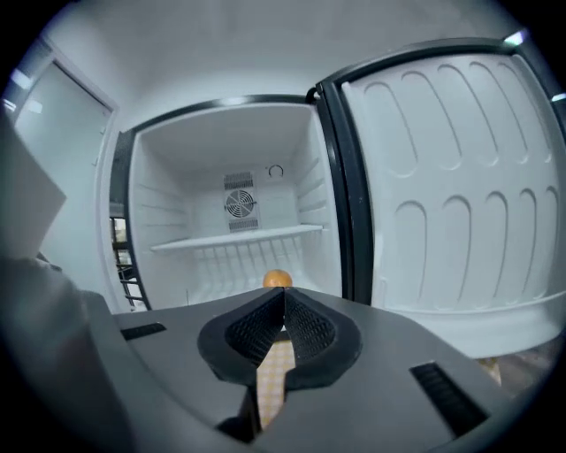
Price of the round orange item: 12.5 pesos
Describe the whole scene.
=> A small white fridge with dark edges stands open, with its door swung out to the right. Inside are a shelf and a round vent on the back wall. A grey gripper with black jaws is in the foreground, with a round orange item just beyond its tips.
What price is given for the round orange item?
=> 12.5 pesos
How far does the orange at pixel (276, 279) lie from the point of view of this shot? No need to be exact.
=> That's 28 cm.
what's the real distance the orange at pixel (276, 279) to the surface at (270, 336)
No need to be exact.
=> Looks like 20 cm.
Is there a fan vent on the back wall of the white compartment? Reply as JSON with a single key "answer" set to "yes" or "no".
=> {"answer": "yes"}
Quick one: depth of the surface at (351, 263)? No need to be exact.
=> I'd estimate 19 cm.
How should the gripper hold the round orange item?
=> Gently, around its sides, without squeezing hard.
